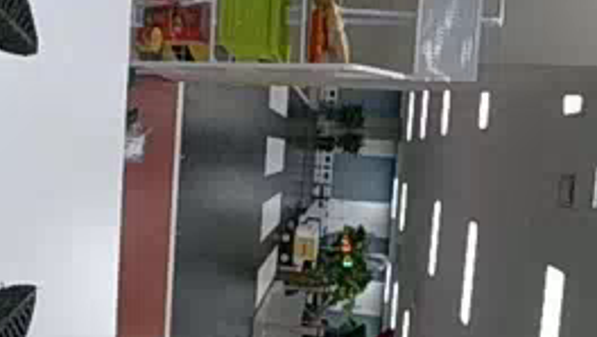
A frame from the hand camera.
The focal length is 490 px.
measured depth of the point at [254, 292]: 6.52 metres
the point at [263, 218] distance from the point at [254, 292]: 1.03 metres
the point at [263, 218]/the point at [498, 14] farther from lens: the point at [263, 218]
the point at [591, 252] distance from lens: 3.62 metres
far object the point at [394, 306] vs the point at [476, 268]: the point at [394, 306]
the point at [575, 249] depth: 3.84 metres
